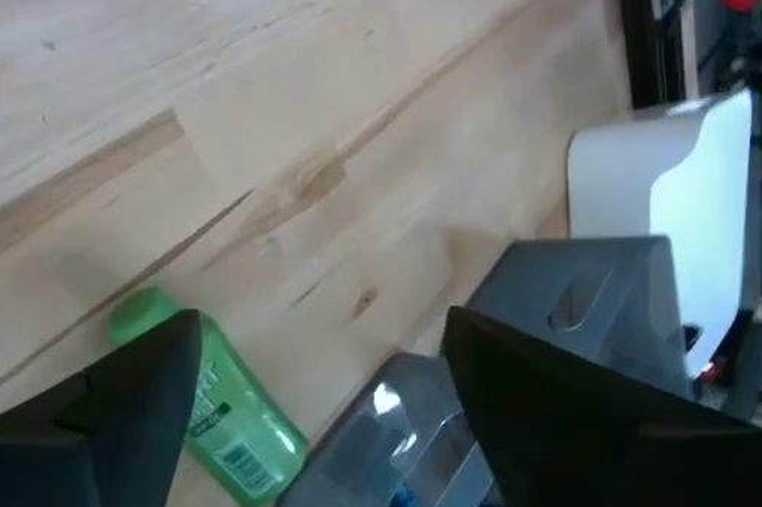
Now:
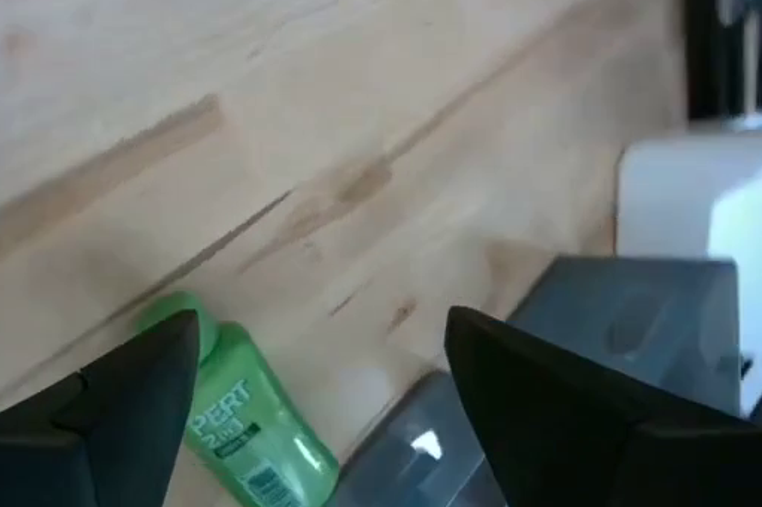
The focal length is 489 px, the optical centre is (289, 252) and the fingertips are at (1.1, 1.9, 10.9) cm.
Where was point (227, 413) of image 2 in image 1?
[198, 395]
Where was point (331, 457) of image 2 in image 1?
[300, 433]
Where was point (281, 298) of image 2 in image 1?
[246, 290]
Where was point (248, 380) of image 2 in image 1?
[216, 365]
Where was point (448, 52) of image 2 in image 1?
[393, 58]
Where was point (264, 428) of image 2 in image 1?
[234, 408]
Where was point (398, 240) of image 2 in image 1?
[358, 232]
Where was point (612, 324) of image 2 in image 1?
[558, 302]
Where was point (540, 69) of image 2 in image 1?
[485, 67]
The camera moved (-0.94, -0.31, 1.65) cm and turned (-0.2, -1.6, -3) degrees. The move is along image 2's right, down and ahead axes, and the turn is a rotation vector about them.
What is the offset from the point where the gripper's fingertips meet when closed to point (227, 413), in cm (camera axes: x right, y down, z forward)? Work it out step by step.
Same point in image 1: (198, 395)
Lens distortion: small
Corrected for the turn = (198, 395) rotated by (0.2, 1.6, 3) degrees = (205, 388)
Disparity in y = 388 - 413 = -25 px
Pixels from centre = 388 - 252 = 136 px
Depth = (focal length × move down - pixels from centre × move ahead) / disparity = (489 × (-0.31) - 136 × 1.65) / (-25) = (-151.59 - 224.4) / (-25) = -375.99 / (-25) = 15.0 cm
Right of the camera = (x - centre x) × depth / focal length = (227 - 289) × 15.0 / 489 = -1.9 cm
Down from the camera = (y - centre y) × depth / focal length = (413 - 252) × 15.0 / 489 = 4.9 cm
From the fingertips = (right, down, depth) - fingertips = (-1.9, 4.9, 15.0) - (1.1, 1.9, 10.9) = (-3.0, 3.0, 4.1) cm
Is that point where the fingertips would close? no
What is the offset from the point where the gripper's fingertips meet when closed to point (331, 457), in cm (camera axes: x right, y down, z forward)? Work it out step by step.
Same point in image 1: (300, 433)
Lens distortion: small
Corrected for the turn = (300, 433) rotated by (0.2, 1.6, 3) degrees = (304, 432)
Disparity in x = 304 - 331 = -27 px
Pixels from centre = 304 - 289 = 15 px
Depth = (focal length × move right - pixels from centre × move ahead) / disparity = (489 × (-0.94) - 15 × 1.65) / (-27) = (-459.66 - 24.75) / (-27) = -484.41 / (-27) = 17.9 cm
Right of the camera = (x - centre x) × depth / focal length = (331 - 289) × 17.9 / 489 = 1.5 cm
Down from the camera = (y - centre y) × depth / focal length = (457 - 252) × 17.9 / 489 = 7.5 cm
From the fingertips = (right, down, depth) - fingertips = (1.5, 7.5, 17.9) - (1.1, 1.9, 10.9) = (0.4, 5.6, 7.0) cm
Is that point where the fingertips would close? no
